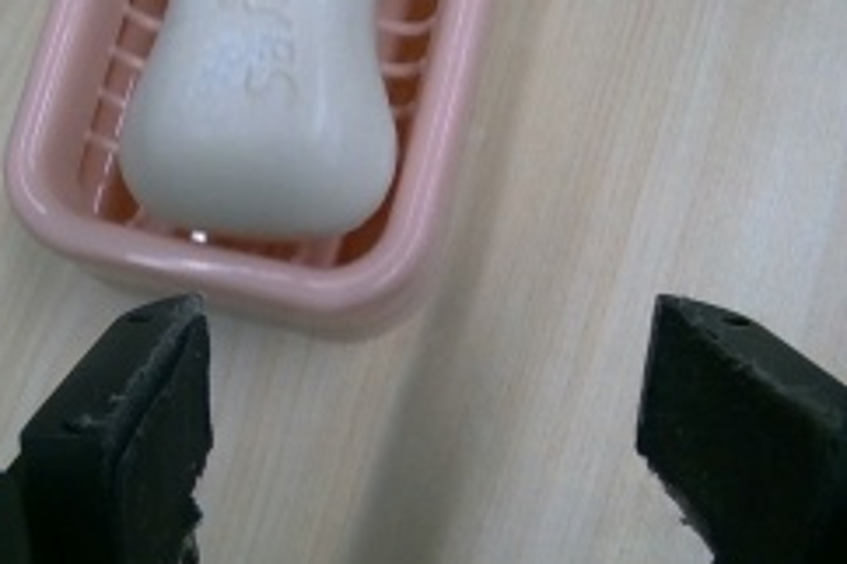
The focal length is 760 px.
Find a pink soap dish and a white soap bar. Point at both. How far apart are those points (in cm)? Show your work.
Pink soap dish: pixel (337, 285), depth ≈ 13.9 cm
White soap bar: pixel (260, 131), depth ≈ 13.0 cm
Difference in the image plane ≈ 2.9 cm
Depth difference = 13.9 - 13.0 = 0.9 cm
Total distance = sqrt(difference in the image plane^2 + depth difference^2) = sqrt(2.9^2 + 0.9^2) = 3.0 cm
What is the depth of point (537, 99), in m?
0.176
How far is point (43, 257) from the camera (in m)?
0.177
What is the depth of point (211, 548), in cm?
16.3
